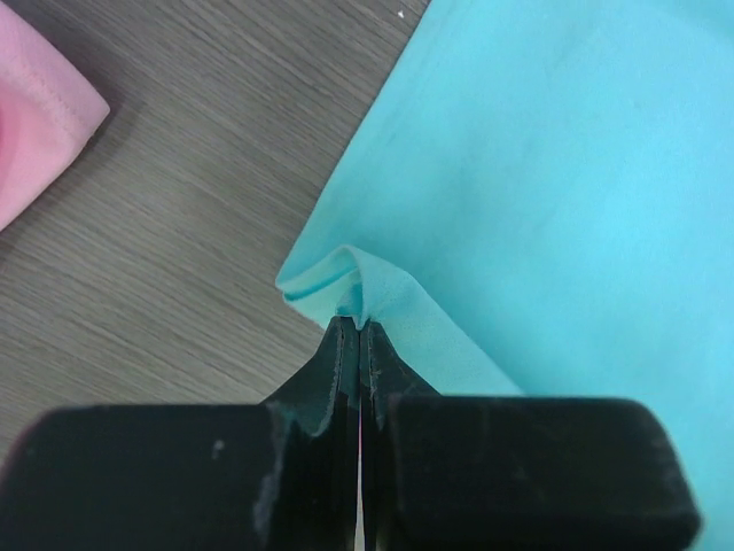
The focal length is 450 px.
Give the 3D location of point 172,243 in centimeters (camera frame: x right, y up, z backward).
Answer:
(-9.0, 1.6, -20.6)

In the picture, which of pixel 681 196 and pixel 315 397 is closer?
pixel 315 397

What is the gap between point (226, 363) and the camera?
21.9cm

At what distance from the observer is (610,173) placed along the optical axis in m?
0.22

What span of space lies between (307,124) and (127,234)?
96 mm

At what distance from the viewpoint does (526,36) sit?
0.21m

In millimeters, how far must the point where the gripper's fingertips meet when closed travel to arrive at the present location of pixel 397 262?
71

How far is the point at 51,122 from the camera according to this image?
6.48 inches

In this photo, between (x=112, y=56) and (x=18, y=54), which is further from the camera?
(x=112, y=56)

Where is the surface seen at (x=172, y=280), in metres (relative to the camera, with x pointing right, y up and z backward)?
(-0.091, -0.001, -0.209)

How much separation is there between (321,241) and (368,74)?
79 millimetres

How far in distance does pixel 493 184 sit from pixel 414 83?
0.194ft

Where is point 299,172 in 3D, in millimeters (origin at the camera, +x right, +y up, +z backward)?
(-31, 48, -207)

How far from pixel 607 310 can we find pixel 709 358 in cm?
6.8

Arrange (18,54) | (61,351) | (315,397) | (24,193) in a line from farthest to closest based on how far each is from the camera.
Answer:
(61,351) > (24,193) > (18,54) > (315,397)

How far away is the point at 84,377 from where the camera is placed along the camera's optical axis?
0.21 m

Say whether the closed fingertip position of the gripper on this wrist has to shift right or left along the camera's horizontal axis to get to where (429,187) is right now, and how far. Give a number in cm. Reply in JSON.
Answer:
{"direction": "right", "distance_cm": 3.2}

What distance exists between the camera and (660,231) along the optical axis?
22.6 centimetres

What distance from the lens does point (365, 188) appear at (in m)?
0.21

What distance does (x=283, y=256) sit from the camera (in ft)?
0.70

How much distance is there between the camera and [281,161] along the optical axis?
8.06 inches

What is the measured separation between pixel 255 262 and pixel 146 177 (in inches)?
2.38

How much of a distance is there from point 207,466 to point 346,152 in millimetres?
190

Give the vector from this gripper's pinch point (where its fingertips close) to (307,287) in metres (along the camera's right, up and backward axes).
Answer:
(-0.025, 0.014, -0.063)

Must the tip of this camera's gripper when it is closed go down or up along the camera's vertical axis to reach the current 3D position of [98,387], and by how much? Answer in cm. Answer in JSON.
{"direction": "down", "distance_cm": 3.4}

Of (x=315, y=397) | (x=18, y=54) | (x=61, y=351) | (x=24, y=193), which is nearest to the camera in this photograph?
(x=315, y=397)
